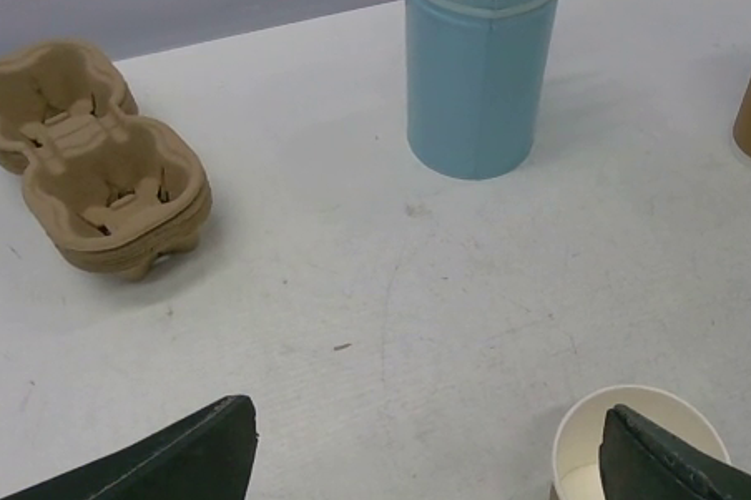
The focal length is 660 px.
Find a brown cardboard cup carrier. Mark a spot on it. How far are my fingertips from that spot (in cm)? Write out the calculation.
Where the fingertips would meet: at (425, 416), depth ≈ 14.9 cm
Brown cardboard cup carrier: at (115, 188), depth ≈ 44.5 cm
Forward = object depth − fingertip depth = 44.5 − 14.9 = 29.6 cm
Right of the fingertips ≈ -22.3 cm
Down from the fingertips ≈ -12.2 cm
Straight-line distance = √(forward² + right² + down²) = √(29.6² + (-22.3)² + (-12.2)²) = 39.0 cm
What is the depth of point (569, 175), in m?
0.527
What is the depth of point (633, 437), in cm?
12.3
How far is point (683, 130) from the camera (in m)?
0.556
